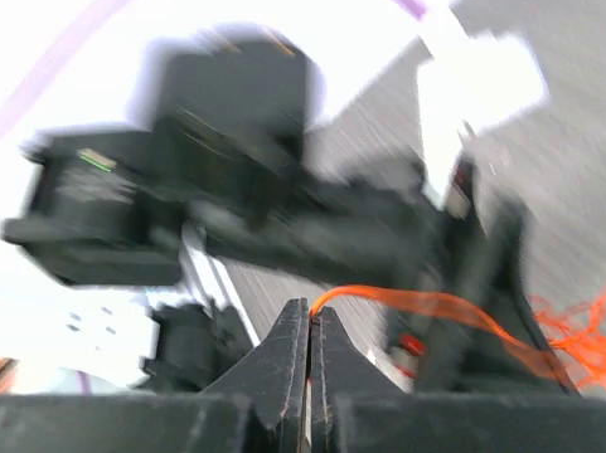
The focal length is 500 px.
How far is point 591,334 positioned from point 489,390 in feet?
0.765

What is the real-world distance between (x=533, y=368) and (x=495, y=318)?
0.030 meters

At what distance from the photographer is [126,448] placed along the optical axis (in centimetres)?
3.2

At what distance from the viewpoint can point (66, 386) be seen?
0.730 metres

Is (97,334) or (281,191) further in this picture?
(97,334)

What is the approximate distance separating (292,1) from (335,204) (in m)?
0.483

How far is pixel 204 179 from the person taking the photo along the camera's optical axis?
0.212 meters

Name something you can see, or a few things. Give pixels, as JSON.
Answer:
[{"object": "single orange strand", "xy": [418, 300]}]

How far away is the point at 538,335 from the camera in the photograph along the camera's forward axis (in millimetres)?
198

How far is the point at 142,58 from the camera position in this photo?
0.609 metres

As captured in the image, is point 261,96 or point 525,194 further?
point 525,194

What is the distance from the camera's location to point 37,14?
541 millimetres

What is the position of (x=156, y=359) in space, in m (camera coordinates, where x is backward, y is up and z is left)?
(-0.433, -0.118, 0.129)

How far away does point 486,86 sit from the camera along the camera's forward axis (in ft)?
0.685

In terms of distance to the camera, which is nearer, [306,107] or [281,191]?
[306,107]

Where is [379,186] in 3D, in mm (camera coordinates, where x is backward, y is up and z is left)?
(-249, 20, -39)

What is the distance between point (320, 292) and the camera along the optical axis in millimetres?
553

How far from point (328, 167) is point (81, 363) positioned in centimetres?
37.0
